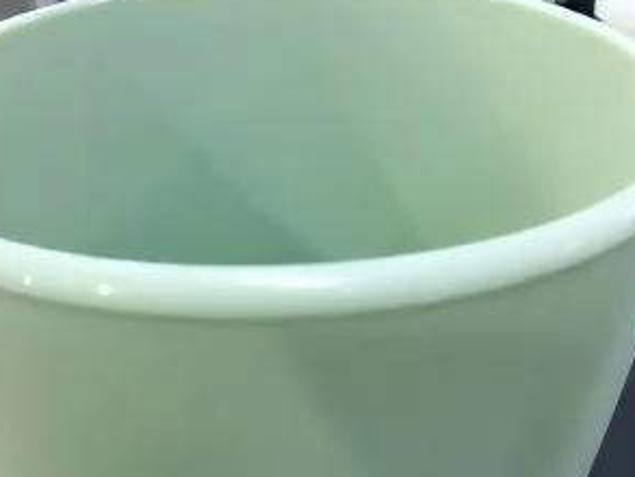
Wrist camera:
**Question:** Which has the lower depth value, pixel (176, 42) or pixel (601, 113)?
**Answer:** pixel (601, 113)

**Question:** Which has the lower depth value, pixel (35, 389) or pixel (144, 122)?
**Answer:** pixel (35, 389)

**Question:** What's the distance from my viewpoint to pixel (120, 183)?
**Answer:** 0.107 meters

**Question:** At what distance from the camera does pixel (514, 224) appear?
**Answer:** 0.104 meters

**Question:** Along the viewing direction, how far away is pixel (278, 152)?
**Answer:** 0.118 meters

